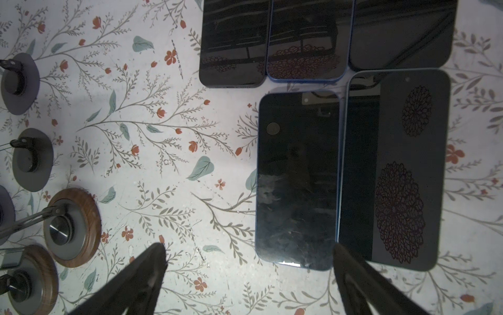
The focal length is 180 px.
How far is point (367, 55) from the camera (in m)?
0.151
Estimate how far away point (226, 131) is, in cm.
18.7
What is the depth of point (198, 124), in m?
0.195
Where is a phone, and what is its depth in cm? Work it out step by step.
Pixel: (234, 34)
Edge pixels: (200, 41), (267, 45)
Size in the image = sqrt((267 - 200)**2 + (45 - 41)**2) = 67 px
Actual size ~ 7.3 cm
Distance from the camera = focal length * actual size / size in the image = 180 * 7.3 / 67 = 19.6 cm
